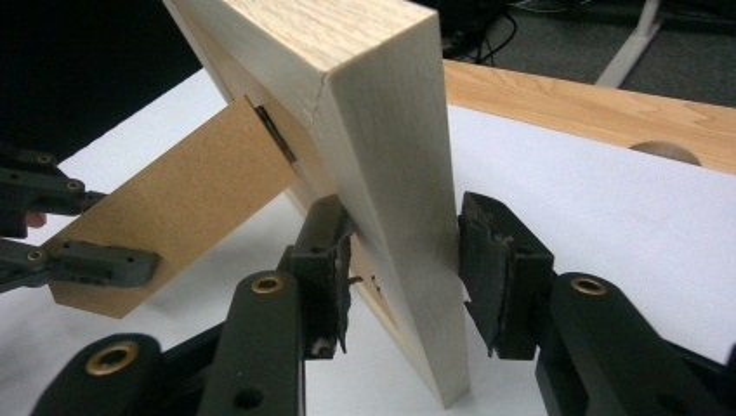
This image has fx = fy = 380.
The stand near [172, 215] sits 7.7 in from the camera.
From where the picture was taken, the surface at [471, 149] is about 12.5 in away.
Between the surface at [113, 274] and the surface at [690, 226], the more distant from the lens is the surface at [690, 226].
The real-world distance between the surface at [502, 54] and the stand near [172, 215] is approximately 61.9 in.
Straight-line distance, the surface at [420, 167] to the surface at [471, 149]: 10.3 in.
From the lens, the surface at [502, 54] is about 58.8 in away.
